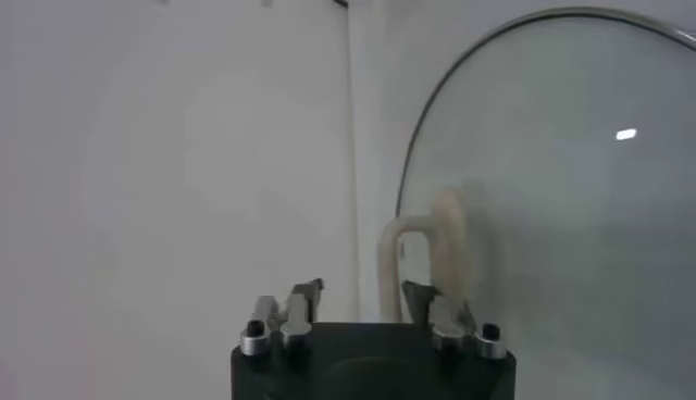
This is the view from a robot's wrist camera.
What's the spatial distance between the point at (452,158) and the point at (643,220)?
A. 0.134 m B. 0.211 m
A. 0.134 m
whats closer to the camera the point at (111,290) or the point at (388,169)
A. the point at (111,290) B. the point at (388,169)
B. the point at (388,169)
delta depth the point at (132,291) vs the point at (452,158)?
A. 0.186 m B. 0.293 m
A. 0.186 m
